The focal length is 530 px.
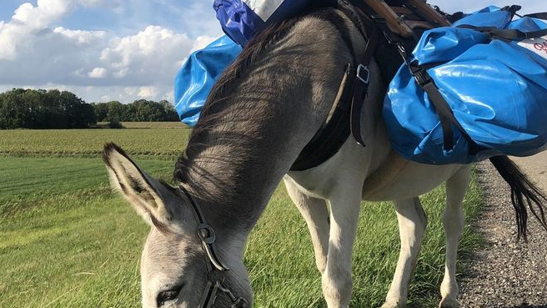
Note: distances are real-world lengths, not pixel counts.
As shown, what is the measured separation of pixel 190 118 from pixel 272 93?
1051 millimetres

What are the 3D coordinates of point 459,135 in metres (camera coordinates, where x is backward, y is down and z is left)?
(-3.25, -0.10, -1.07)

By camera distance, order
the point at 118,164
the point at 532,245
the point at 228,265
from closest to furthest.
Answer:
the point at 118,164, the point at 228,265, the point at 532,245

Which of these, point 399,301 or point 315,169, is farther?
point 399,301

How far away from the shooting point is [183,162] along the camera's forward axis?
2.84 metres

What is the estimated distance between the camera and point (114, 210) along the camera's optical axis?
1701 cm

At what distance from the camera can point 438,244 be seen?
20.9ft

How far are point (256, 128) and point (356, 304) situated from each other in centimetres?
224

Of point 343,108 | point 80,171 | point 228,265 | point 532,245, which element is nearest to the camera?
point 228,265

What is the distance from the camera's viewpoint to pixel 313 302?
4224mm

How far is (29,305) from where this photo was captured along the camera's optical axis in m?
4.92

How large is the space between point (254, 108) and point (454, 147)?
1193mm

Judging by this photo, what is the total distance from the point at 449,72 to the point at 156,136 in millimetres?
56851

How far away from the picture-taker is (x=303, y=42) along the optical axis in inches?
132

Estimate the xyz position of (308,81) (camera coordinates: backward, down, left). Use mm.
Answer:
(-3224, -428, -203)

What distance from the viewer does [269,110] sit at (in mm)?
2995

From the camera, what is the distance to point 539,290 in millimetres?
5535

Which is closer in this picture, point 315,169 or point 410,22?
point 315,169

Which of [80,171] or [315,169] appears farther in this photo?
[80,171]

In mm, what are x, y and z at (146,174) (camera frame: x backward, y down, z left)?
(-2318, 88, 563)

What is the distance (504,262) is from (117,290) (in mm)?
4482

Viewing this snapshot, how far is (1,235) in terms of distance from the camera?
13377 mm

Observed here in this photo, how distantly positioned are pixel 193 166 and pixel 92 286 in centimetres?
258
